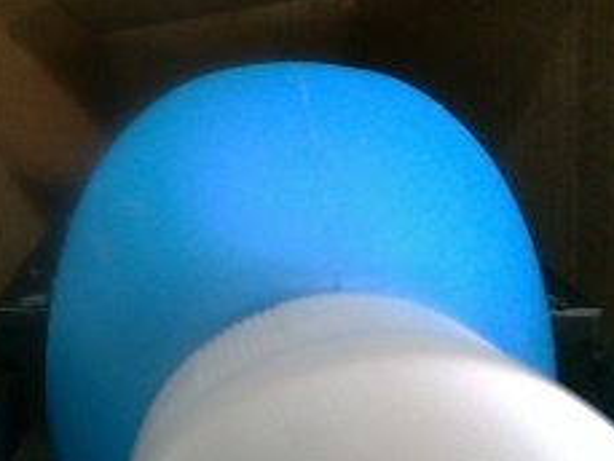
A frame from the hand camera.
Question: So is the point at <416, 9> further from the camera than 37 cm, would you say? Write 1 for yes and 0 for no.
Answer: 0

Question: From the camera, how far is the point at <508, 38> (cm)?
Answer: ~10.9 cm

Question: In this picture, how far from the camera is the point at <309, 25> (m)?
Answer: ~0.202 m

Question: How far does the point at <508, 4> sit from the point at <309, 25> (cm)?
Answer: ~10.6 cm

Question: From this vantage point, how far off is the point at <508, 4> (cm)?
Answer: ~10.7 cm

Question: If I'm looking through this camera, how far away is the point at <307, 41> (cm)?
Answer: ~20.4 cm

